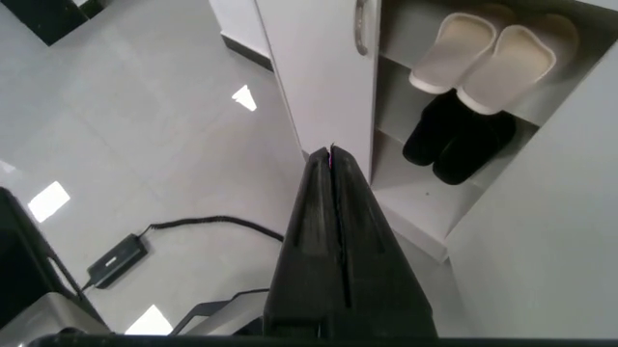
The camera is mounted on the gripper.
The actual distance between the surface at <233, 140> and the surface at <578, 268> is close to 1.17 metres.
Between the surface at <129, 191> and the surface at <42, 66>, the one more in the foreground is the surface at <129, 191>.
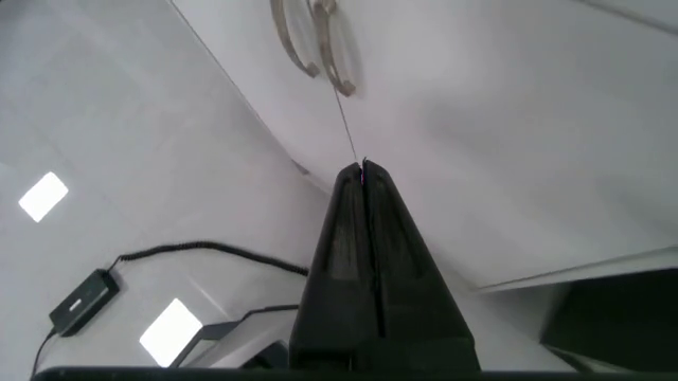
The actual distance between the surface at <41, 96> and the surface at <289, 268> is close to 1.27 metres.
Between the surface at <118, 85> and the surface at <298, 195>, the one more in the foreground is the surface at <298, 195>.
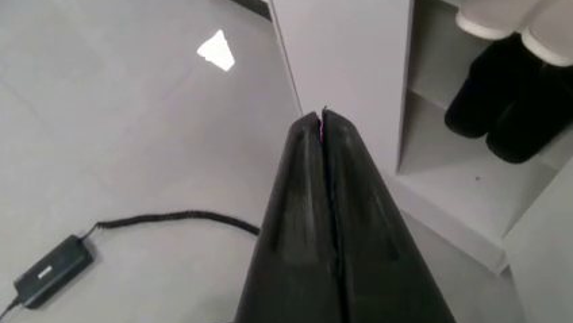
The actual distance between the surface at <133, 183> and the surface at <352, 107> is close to 0.75 metres.
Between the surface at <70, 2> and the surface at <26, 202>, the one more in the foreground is the surface at <26, 202>.
